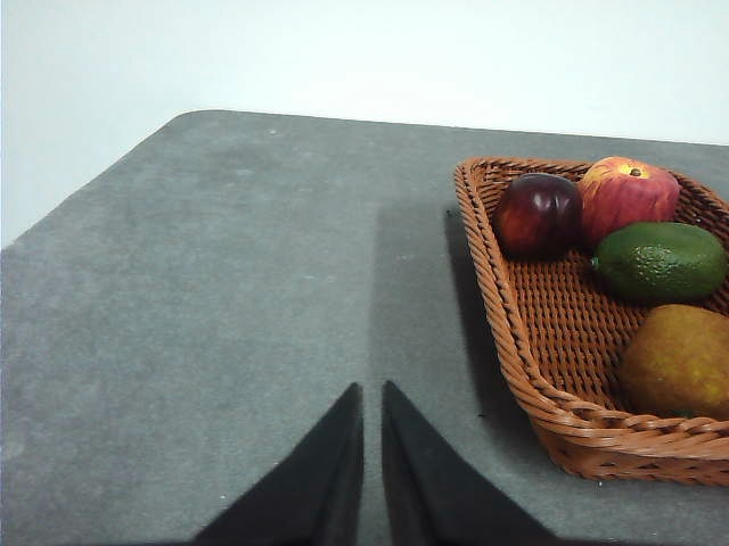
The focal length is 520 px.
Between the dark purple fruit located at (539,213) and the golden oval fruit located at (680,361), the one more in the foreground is the golden oval fruit.
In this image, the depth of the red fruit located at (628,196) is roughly 36 cm.
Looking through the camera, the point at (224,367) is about 29 cm away.
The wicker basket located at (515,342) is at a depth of 24 cm.
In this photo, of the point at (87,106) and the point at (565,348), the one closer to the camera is the point at (565,348).
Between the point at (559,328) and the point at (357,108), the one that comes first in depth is the point at (559,328).
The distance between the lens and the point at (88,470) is 23 cm.
